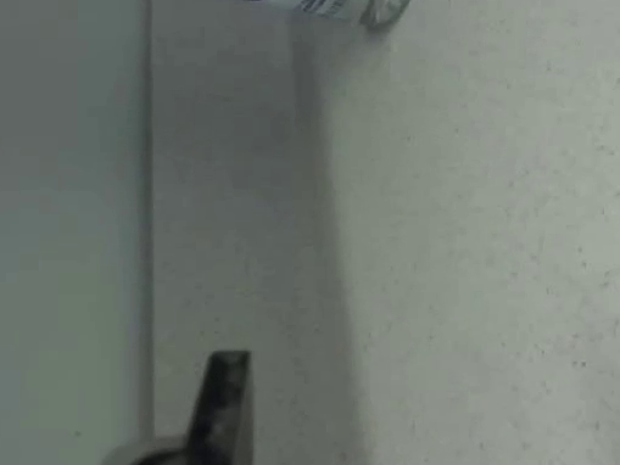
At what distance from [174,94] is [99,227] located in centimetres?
10.8

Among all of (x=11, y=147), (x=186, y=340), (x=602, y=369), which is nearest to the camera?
(x=602, y=369)

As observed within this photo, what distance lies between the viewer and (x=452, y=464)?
0.36 metres

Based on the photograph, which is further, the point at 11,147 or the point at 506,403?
the point at 11,147

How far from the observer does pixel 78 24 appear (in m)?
0.60

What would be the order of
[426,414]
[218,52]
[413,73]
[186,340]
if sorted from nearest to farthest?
[426,414], [413,73], [186,340], [218,52]

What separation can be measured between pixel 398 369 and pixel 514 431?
9.9cm

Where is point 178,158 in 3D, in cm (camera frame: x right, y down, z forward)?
(-8.1, -4.5, 55.5)

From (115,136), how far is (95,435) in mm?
196

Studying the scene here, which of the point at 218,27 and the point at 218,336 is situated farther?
the point at 218,27

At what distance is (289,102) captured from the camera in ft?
1.96

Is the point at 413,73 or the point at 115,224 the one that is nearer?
the point at 413,73

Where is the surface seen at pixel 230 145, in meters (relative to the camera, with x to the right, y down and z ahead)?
(-0.050, -0.055, 0.569)

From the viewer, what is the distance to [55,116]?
56.2cm

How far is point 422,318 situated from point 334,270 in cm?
10.8

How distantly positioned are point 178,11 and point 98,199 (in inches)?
6.33

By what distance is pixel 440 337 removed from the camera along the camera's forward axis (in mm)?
388

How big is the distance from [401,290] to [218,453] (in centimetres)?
31.0

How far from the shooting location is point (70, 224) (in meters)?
0.52

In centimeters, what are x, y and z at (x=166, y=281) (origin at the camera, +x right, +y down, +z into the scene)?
(-8.1, 2.8, 50.7)

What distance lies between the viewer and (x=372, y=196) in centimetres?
47.2

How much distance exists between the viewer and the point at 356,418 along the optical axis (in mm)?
455

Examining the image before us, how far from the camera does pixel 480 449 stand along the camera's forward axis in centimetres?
34.7
